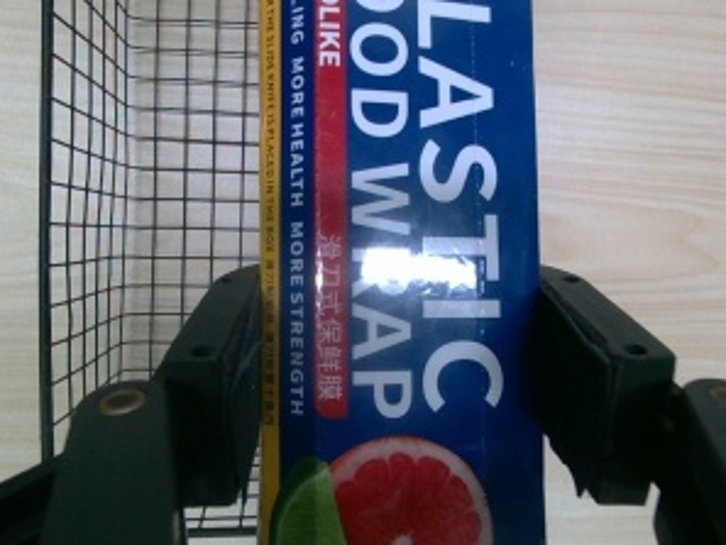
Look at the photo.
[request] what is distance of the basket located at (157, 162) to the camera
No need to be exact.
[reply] 23 centimetres.
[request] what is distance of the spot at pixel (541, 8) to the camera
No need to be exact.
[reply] 25 centimetres.
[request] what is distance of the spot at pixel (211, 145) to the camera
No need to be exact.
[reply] 23 centimetres.
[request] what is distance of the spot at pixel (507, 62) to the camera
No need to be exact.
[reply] 10 centimetres.
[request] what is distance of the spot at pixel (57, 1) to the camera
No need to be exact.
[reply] 22 centimetres.
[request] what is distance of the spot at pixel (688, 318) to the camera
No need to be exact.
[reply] 27 centimetres.
